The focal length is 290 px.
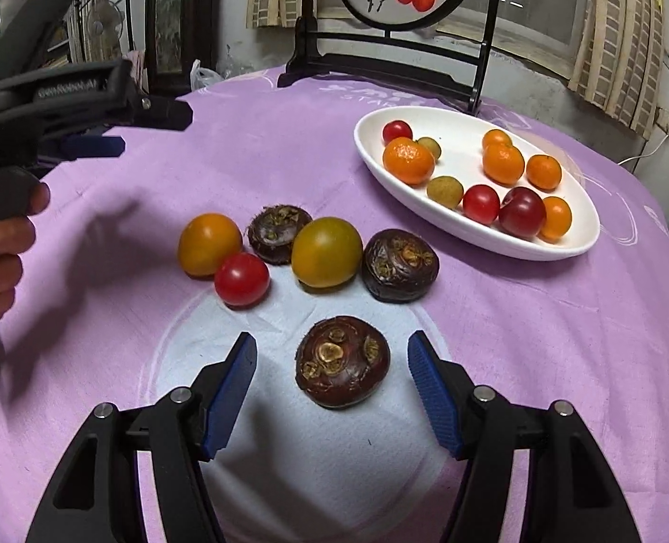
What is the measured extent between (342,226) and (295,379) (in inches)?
3.12

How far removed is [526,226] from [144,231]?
0.279 m

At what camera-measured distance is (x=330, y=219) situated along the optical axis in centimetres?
15.4

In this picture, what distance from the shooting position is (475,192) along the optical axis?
0.185m

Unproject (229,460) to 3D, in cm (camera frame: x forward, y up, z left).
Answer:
(10.0, -8.2, 4.5)

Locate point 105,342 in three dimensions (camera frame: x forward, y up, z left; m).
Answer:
(0.127, -0.042, 0.133)

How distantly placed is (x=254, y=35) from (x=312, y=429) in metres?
1.551

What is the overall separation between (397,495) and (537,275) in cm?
17.2

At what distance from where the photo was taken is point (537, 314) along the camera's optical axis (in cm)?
15.3

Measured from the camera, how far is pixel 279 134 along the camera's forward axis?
0.288 m

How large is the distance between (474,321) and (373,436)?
8.6 cm

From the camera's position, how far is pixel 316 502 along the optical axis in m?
0.091

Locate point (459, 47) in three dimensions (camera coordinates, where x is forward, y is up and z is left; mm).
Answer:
(711, 767, -432)

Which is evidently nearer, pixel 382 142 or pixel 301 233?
pixel 301 233

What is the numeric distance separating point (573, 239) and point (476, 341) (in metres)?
0.144

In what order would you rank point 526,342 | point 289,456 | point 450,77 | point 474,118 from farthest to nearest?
point 450,77 > point 474,118 > point 526,342 > point 289,456

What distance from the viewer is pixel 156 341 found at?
133 millimetres

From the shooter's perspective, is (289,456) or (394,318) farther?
(394,318)

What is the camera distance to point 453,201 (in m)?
0.191

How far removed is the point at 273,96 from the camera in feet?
1.240

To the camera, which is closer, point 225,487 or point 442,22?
point 225,487

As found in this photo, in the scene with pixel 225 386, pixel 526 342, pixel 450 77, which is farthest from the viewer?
pixel 450 77

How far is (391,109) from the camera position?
281 mm
